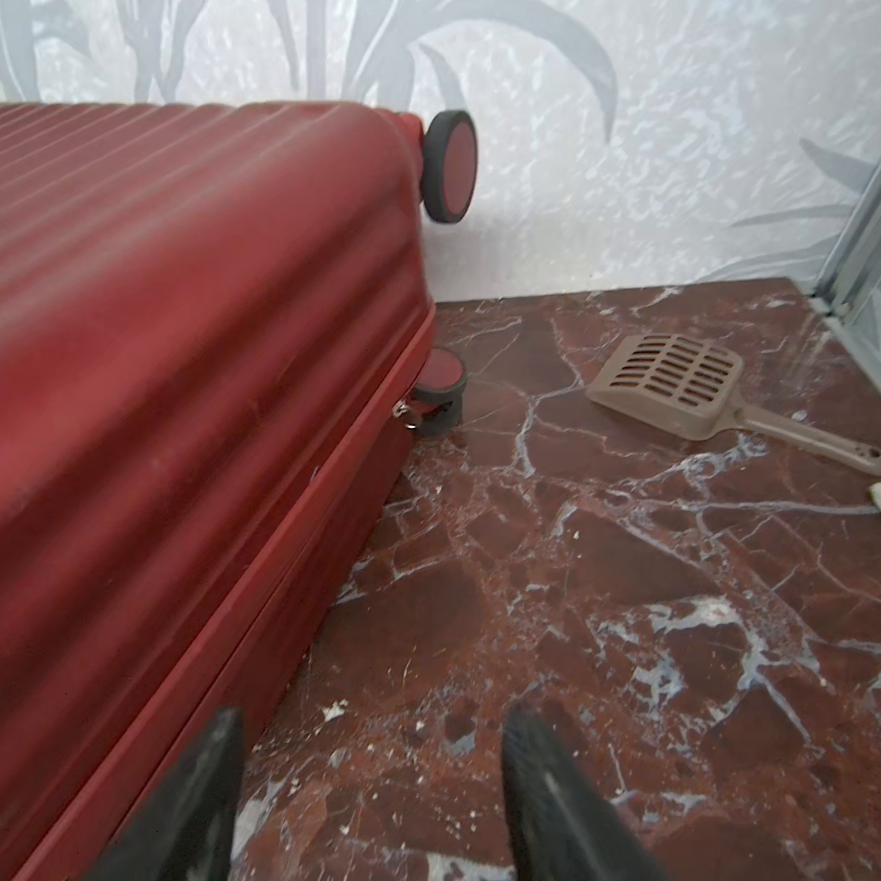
[request] relative position of the suitcase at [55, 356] wrt fingertips in gripper coords
I need it in inches.
[reply] left by 3.5 in, up by 1.8 in, forward by 2.8 in
[request] Please find the distance between the handle and the gripper's fingertips. I need it in inches.
[reply] 16.7 in
